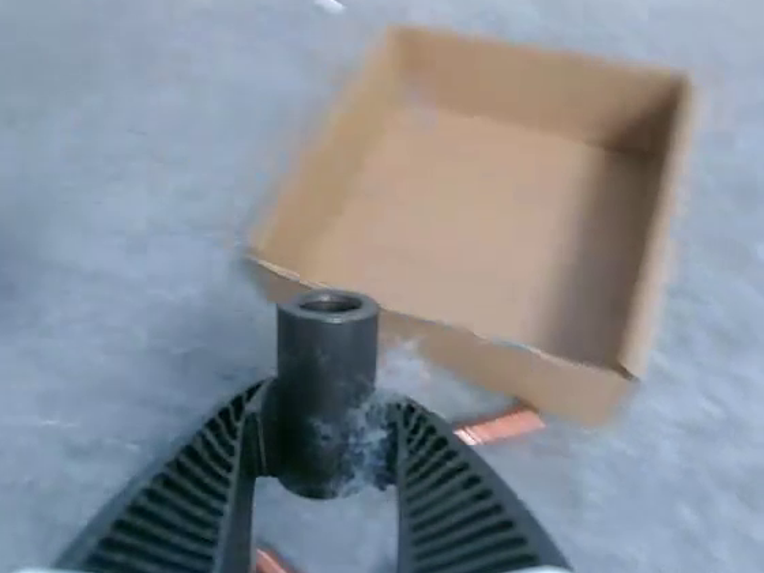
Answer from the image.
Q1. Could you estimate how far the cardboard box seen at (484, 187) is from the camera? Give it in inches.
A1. 12.4 in

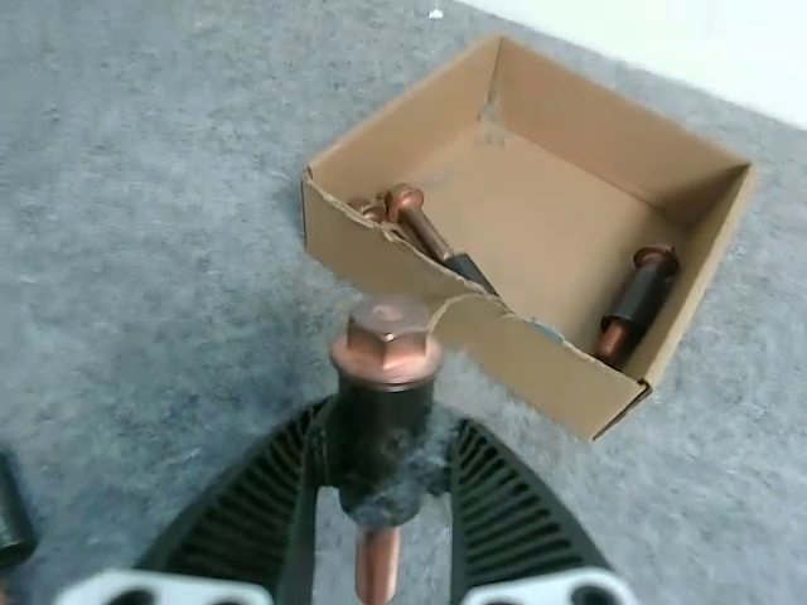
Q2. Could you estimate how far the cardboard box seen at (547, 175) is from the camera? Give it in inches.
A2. 12.6 in

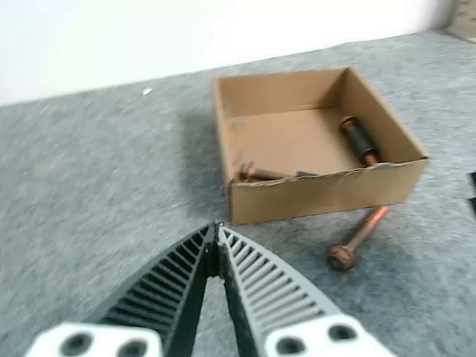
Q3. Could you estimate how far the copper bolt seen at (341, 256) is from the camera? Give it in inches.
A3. 9.2 in

